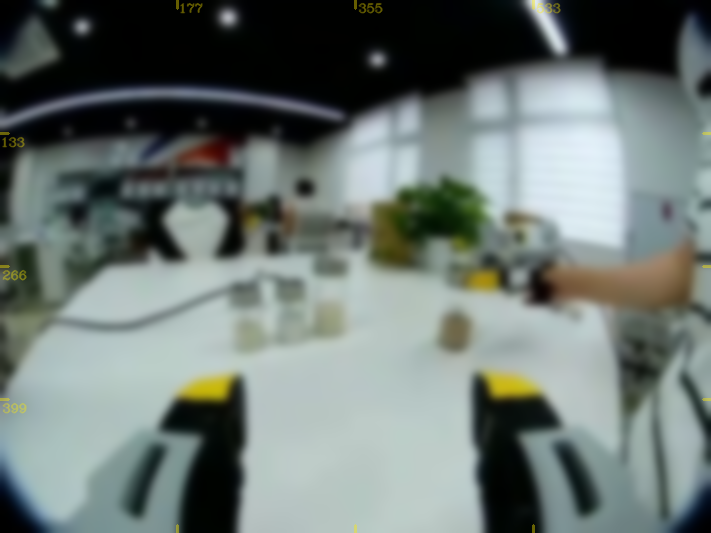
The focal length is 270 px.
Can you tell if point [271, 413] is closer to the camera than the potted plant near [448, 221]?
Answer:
Yes.
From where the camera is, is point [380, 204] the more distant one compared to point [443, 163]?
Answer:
No.
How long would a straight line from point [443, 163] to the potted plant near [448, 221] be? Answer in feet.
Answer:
7.2 feet.
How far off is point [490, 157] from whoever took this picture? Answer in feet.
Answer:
7.3 feet.
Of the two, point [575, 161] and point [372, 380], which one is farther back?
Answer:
Point [575, 161].
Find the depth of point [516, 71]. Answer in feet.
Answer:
5.8 feet.
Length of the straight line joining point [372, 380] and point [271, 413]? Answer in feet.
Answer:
0.4 feet.
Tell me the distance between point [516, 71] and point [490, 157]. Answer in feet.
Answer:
3.4 feet.
